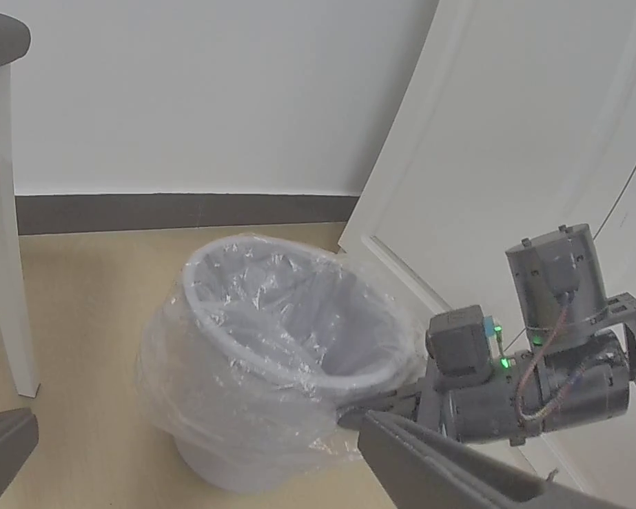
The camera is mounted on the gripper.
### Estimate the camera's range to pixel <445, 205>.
The depth is 63.3 centimetres.

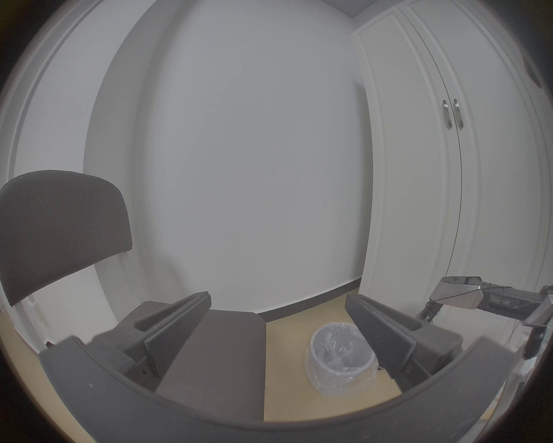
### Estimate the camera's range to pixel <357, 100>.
The depth is 79.0 centimetres.

